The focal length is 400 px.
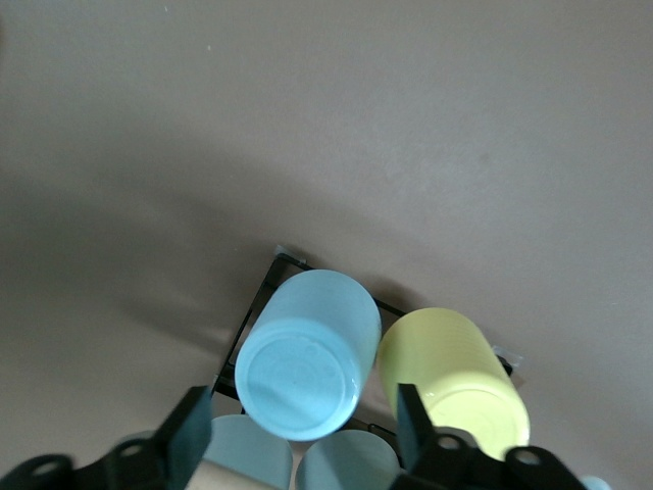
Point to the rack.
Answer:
(245, 327)

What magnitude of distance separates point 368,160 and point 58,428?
36.0 centimetres

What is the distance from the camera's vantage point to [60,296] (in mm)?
327

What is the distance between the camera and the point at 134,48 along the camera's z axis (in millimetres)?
289

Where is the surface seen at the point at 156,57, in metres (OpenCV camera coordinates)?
(-0.128, -0.142, 0.291)

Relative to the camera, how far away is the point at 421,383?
19.9 centimetres

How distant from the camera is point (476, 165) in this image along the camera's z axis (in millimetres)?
318

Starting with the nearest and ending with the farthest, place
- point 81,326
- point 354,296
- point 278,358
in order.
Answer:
point 278,358 < point 354,296 < point 81,326

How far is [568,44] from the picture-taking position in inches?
11.84

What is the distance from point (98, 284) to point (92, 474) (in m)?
0.256

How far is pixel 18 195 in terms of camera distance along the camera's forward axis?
0.308 m

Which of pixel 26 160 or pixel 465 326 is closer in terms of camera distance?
pixel 465 326

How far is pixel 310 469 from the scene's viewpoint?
0.785 ft

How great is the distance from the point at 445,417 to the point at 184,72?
0.288m

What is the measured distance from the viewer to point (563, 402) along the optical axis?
36.8cm

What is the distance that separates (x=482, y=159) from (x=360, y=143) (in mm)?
99

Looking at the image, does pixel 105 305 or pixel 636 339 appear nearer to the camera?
pixel 105 305

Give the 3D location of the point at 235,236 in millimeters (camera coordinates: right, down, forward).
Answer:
(-77, -11, 322)
